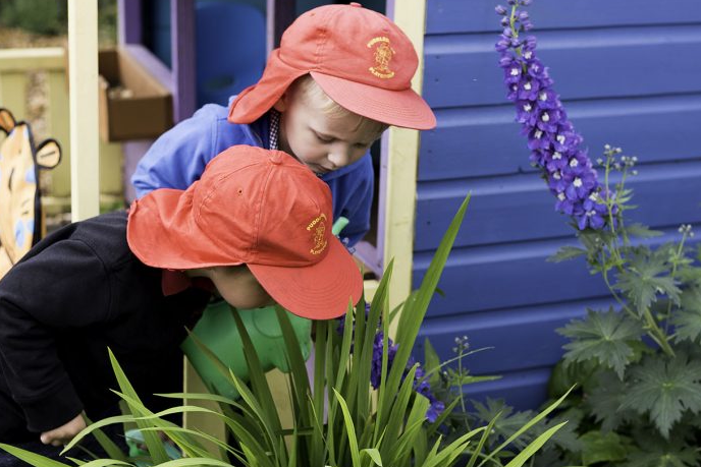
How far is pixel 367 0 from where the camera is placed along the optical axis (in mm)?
4821

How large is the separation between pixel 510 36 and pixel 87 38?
0.97 m

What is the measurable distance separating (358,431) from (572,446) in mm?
723

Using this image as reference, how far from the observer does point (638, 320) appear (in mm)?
2857

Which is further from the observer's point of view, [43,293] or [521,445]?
[521,445]

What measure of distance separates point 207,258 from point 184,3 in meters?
2.49

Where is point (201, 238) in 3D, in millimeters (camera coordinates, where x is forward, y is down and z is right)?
(2098, 10, -279)

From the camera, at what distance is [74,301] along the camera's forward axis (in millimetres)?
2165

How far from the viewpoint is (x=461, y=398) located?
261 centimetres

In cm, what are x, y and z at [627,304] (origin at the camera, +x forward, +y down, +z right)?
(298, 19, 74)

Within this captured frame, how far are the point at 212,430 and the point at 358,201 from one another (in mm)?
685

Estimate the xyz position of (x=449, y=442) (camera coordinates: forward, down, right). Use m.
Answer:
(2.86, 0.54, 0.25)

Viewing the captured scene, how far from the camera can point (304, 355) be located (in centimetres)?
248

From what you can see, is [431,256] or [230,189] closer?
[230,189]

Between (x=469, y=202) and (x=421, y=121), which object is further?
(x=469, y=202)

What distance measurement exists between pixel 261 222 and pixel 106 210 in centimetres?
327

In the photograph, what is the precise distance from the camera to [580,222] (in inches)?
104

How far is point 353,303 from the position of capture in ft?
7.31

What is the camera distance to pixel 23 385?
2197 millimetres

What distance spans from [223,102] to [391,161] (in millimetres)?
2097

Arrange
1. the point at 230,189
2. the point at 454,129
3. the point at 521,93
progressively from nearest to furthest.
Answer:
the point at 230,189, the point at 521,93, the point at 454,129

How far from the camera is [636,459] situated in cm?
296

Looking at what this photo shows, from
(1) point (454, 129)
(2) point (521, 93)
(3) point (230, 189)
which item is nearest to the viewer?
(3) point (230, 189)
